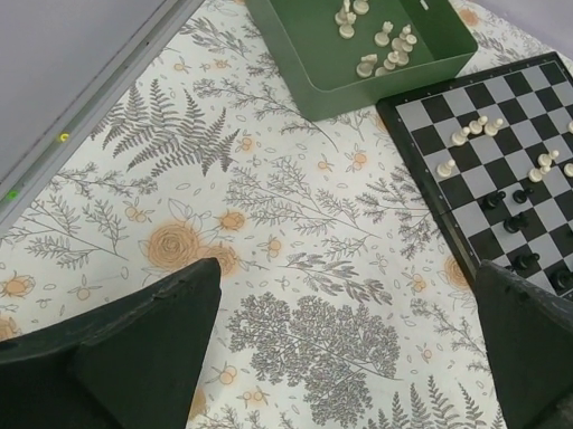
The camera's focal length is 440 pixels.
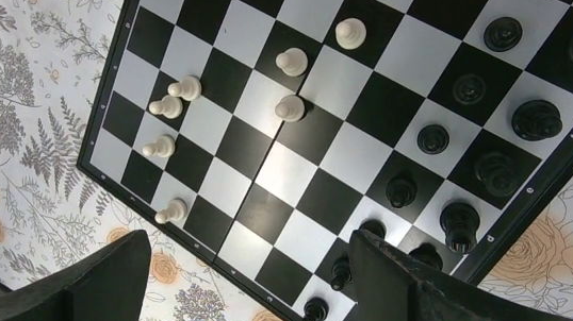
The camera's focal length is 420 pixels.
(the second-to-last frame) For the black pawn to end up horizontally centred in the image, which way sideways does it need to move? Left
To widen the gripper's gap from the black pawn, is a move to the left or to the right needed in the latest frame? Left
